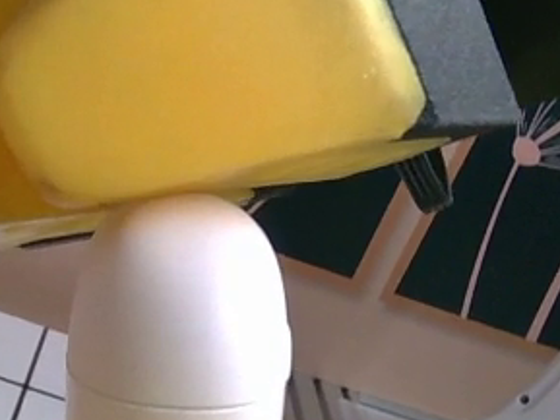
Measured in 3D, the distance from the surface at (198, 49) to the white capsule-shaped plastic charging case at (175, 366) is 2.8 centimeters.
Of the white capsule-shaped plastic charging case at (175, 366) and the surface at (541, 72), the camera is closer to the white capsule-shaped plastic charging case at (175, 366).
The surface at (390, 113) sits 7.5 centimeters from the camera.
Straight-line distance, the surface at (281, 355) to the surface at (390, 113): 2.5 centimeters.
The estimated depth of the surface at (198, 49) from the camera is 6.8 centimeters.
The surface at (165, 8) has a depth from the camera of 6.7 centimeters.
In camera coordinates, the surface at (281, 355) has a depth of 7.2 centimeters.
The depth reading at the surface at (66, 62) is 6.5 centimeters.
